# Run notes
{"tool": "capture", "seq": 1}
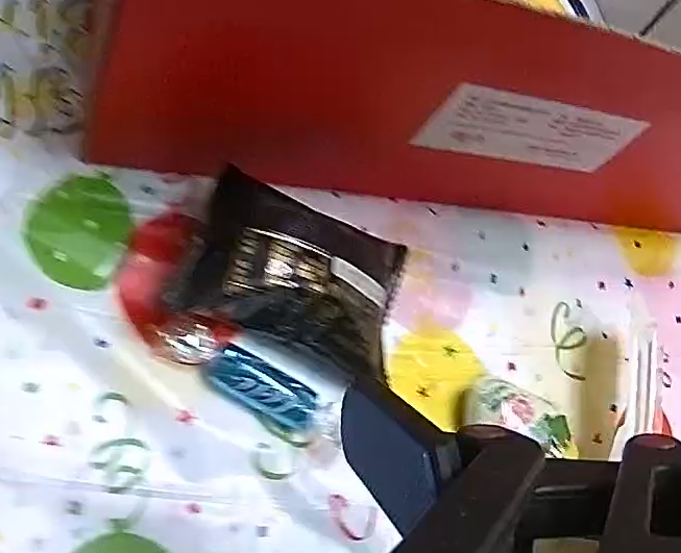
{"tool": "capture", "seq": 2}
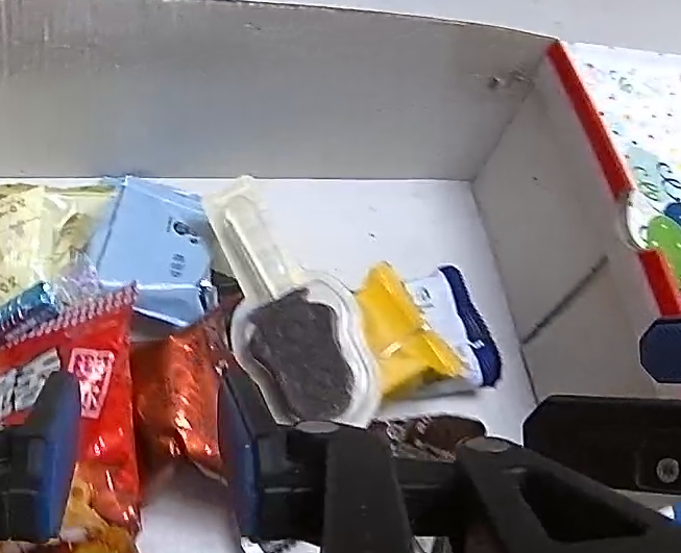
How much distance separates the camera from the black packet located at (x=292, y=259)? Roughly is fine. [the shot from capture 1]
approximately 0.23 m
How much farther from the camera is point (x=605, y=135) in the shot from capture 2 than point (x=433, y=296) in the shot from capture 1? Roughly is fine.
0.05 m
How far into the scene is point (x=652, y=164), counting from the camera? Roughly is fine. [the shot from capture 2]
approximately 0.50 m
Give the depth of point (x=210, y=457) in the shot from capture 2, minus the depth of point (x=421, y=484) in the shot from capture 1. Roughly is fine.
0.15 m
